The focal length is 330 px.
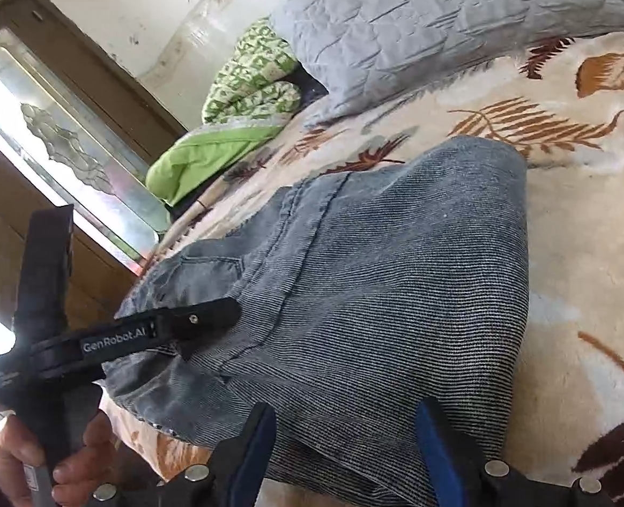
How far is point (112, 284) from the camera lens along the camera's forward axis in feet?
3.234

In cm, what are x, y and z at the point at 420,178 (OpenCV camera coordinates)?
(5.8, -4.3, 17.1)

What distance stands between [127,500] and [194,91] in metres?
1.458

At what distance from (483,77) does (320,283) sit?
363mm

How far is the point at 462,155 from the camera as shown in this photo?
0.162 m

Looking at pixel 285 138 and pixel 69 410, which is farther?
pixel 285 138

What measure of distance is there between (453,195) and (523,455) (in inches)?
4.69

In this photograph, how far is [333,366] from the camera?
13.5cm

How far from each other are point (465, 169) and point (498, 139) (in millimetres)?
112

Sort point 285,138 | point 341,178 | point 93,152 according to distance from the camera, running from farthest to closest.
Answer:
1. point 93,152
2. point 285,138
3. point 341,178

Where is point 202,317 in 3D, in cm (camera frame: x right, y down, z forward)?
(-6.7, 3.6, 19.0)

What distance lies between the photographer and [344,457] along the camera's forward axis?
10.3 cm

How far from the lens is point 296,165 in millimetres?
489

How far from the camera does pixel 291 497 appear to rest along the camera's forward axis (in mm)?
126

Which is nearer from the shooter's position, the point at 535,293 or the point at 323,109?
the point at 535,293

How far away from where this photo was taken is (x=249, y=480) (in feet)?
0.242

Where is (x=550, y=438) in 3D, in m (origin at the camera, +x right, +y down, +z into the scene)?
(0.079, 0.057, 0.074)

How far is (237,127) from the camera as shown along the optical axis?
0.684 meters

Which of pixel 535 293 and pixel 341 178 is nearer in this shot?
pixel 535 293

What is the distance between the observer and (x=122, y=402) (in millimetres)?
223

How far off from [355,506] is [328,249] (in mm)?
137

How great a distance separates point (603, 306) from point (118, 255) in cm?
124.3

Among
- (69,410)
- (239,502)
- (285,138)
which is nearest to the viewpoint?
(239,502)
